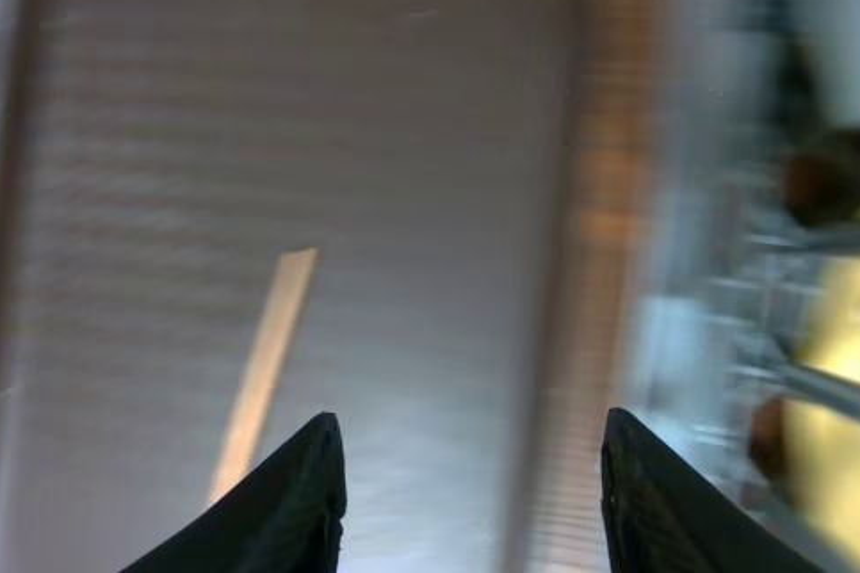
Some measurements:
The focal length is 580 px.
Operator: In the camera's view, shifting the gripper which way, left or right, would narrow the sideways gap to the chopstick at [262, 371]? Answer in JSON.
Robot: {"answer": "left"}
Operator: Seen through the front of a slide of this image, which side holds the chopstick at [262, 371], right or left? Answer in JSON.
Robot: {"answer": "left"}
